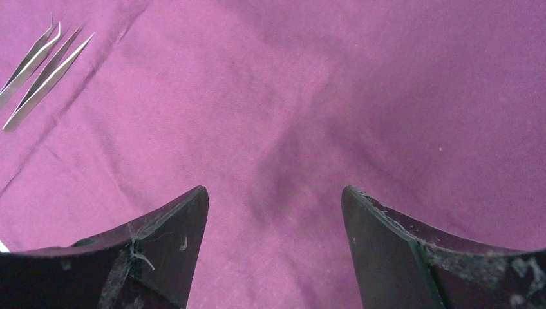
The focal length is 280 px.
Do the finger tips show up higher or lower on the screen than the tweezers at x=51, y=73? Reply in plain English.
The finger tips are lower in the shot.
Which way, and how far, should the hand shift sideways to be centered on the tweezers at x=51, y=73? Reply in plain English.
The left/right gap between the gripper fingers and the tweezers at x=51, y=73 measures 21.8 centimetres left.
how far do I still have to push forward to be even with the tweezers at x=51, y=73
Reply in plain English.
The forward offset of the tweezers at x=51, y=73 from the gripper's fingertips along the gripper's axis is 15.3 centimetres.
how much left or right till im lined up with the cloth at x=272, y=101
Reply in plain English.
The left-right offset of the cloth at x=272, y=101 with respect to the end effector is 0.2 centimetres left.
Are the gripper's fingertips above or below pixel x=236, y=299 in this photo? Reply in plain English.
In the photo, the gripper's fingertips are above pixel x=236, y=299.
